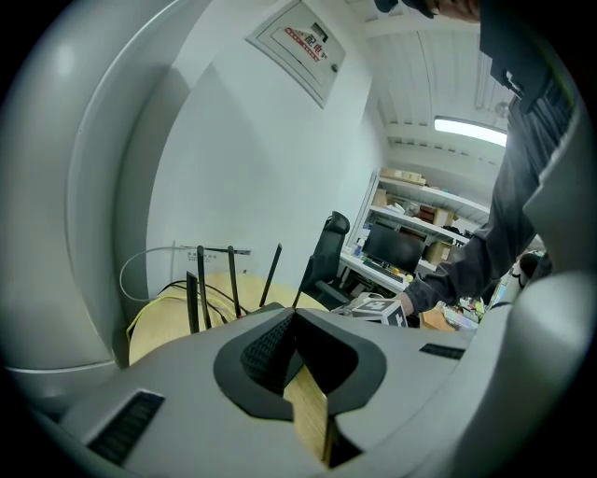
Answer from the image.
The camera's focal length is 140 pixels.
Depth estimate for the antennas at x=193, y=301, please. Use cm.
14.1

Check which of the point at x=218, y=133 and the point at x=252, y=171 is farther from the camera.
point at x=252, y=171

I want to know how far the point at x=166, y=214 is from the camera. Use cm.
34.9

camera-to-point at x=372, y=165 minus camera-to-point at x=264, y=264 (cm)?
105.5

